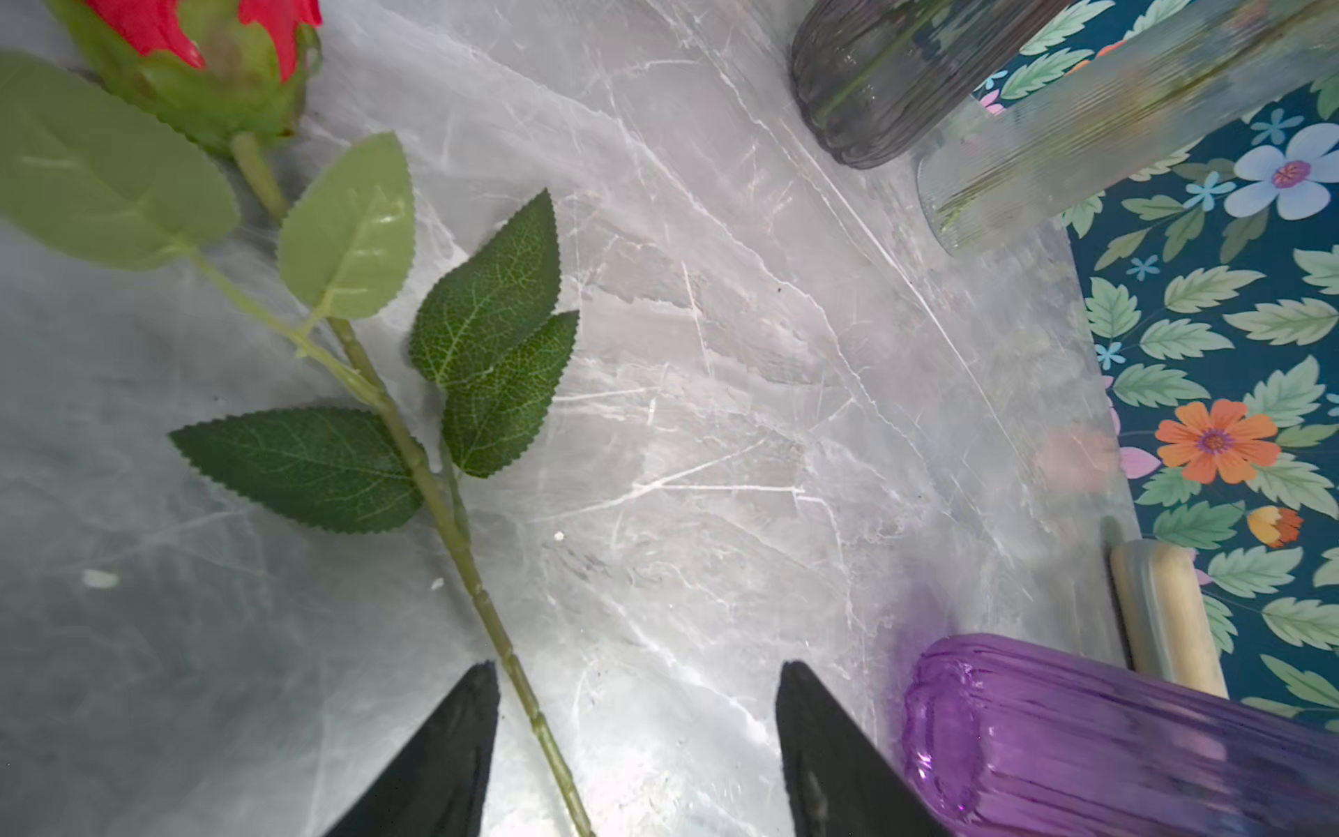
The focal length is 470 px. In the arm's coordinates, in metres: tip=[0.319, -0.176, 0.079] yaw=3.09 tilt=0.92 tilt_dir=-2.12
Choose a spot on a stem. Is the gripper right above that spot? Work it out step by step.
Stem: at (457, 542)
Where the gripper would land: (526, 656)
Offset right in the picture ≈ -0.027 m
Offset up in the picture ≈ 0.031 m
Picture right, in the arm's axes = (cos(yaw), sin(yaw)) = (cos(3.09), sin(3.09)) = (-0.999, 0.052)
Picture up, in the arm's axes = (-sin(yaw), cos(yaw)) = (-0.052, -0.999)
Move = offset right × picture right + offset up × picture up = -0.027 × (-0.999, 0.052) + 0.031 × (-0.052, -0.999) = (0.025, -0.032) m
New position = tip + move = (0.319, -0.176) + (0.025, -0.032) = (0.344, -0.208) m
Distance to move = √(0.025² + (-0.032)²) = 0.041 m
Lined up (within 0.02 m)? 0.041 ≥ 0.02, so no
